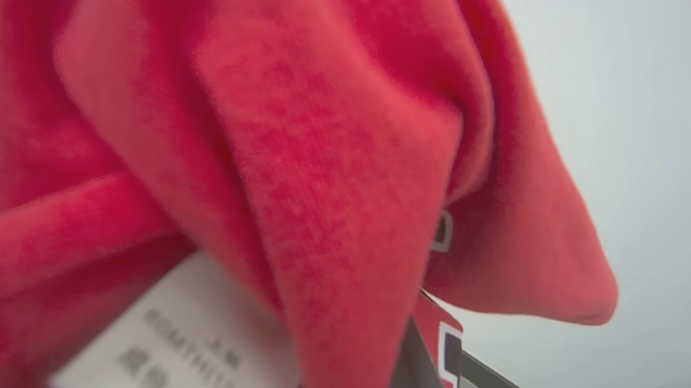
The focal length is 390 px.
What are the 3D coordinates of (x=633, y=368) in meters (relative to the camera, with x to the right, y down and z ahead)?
(0.385, 0.232, 0.462)

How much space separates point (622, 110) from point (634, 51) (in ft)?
0.207

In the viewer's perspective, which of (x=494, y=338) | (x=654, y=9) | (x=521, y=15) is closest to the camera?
(x=654, y=9)

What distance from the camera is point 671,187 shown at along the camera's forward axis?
399 millimetres

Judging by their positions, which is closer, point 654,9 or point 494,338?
point 654,9

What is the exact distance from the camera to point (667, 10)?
36.9cm

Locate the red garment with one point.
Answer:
(290, 142)

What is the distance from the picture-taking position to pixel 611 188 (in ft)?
1.440

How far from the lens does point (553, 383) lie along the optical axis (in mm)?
537

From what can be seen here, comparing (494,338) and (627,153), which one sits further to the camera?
(494,338)

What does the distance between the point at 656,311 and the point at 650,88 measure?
0.268 m

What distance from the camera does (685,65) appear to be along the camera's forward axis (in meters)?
0.371

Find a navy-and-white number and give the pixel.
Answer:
[450, 351]

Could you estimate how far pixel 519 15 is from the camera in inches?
18.13

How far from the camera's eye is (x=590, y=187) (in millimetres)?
452

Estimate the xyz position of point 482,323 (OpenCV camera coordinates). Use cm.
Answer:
(22.4, 21.1, 59.1)

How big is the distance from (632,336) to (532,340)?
13.3cm

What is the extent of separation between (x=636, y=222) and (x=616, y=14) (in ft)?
0.779

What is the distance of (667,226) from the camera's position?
409 mm
